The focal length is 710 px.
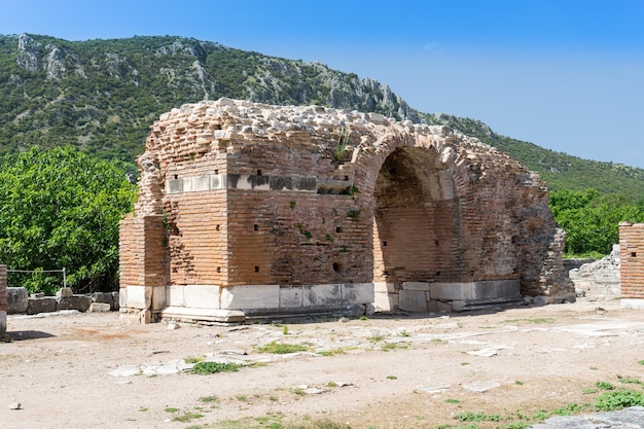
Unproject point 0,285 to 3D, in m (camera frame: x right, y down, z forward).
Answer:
(-5.23, 1.16, 11.53)

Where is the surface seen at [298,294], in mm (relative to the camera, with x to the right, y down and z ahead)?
(-444, 1538, 13578)

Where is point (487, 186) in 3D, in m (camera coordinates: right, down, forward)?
(4.14, -0.70, 17.75)

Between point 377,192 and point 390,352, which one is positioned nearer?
point 390,352

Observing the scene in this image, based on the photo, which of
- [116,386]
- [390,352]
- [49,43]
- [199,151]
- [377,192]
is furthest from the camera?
[49,43]

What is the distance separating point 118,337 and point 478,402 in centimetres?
709

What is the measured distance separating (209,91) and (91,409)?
55945 mm

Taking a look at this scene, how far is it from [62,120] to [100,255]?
104ft

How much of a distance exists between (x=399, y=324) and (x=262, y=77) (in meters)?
55.4

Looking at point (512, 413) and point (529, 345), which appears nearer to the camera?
point (512, 413)

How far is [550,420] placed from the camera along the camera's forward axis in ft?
19.4

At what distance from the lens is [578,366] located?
848 cm

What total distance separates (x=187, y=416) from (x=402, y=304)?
41.0ft

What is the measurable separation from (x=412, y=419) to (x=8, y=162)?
2731 cm

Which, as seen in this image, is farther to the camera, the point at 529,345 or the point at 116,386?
the point at 529,345

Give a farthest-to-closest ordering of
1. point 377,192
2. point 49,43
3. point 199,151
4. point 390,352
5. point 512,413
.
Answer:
point 49,43, point 377,192, point 199,151, point 390,352, point 512,413

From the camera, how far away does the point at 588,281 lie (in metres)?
25.9

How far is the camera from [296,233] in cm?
1368

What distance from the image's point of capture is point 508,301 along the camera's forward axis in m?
18.1

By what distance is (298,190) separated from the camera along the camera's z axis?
542 inches

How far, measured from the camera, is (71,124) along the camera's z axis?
50219 millimetres

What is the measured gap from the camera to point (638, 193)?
70250mm

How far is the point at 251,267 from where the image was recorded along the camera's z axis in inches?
514
